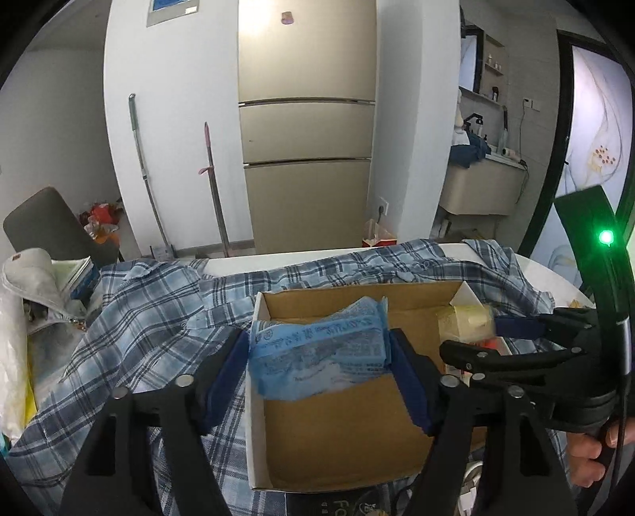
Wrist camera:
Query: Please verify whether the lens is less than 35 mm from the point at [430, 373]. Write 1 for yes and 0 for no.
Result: 0
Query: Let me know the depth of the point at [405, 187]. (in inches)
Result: 46.1 in
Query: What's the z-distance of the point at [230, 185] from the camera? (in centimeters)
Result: 137.5 cm
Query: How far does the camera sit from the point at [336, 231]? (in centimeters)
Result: 114.0 cm
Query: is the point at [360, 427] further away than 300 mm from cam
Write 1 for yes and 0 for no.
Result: 0
